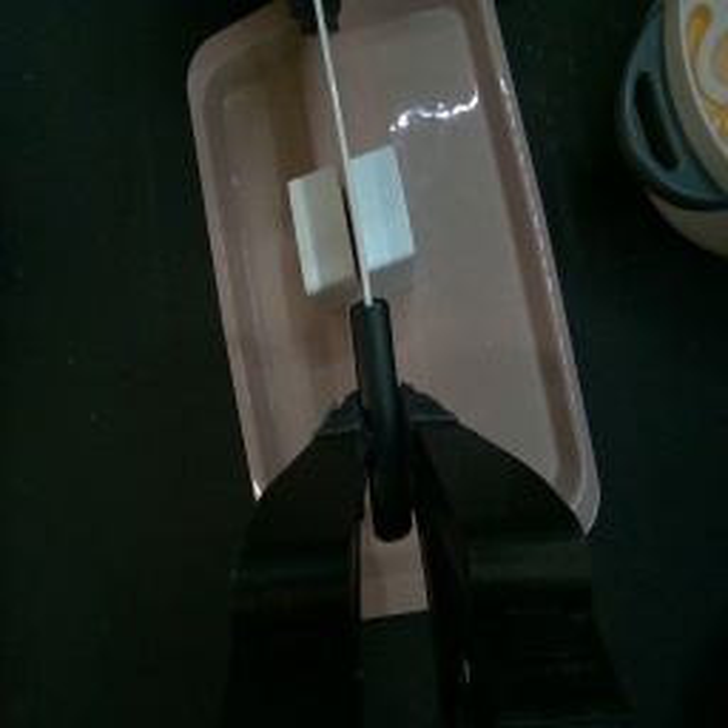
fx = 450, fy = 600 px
d_depth(the surface at [86, 277], the surface at [388, 248]) = 0.068 meters
the surface at [220, 530] depth (from camera) = 0.229 meters
depth reading for the surface at [314, 103] = 0.236 meters
